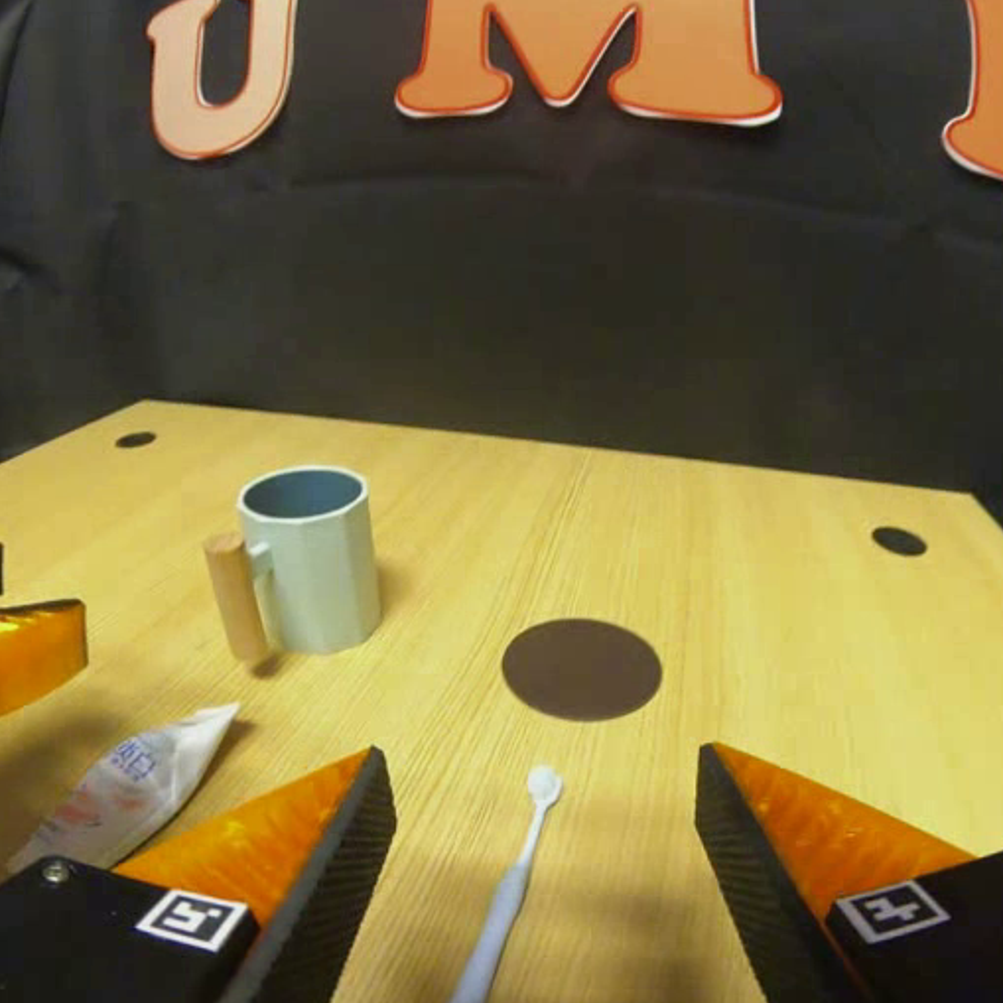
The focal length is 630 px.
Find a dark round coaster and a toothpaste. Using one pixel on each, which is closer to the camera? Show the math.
Dark round coaster: pixel (582, 668), depth ~ 34.0 cm
Toothpaste: pixel (127, 785), depth ~ 20.2 cm
Compare the depths: 20.2 < 34.0
Closer to the camera: toothpaste
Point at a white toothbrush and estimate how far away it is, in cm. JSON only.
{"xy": [493, 923], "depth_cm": 18.2}
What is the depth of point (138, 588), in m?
0.391
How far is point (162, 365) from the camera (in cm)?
75.7
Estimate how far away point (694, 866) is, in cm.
21.2
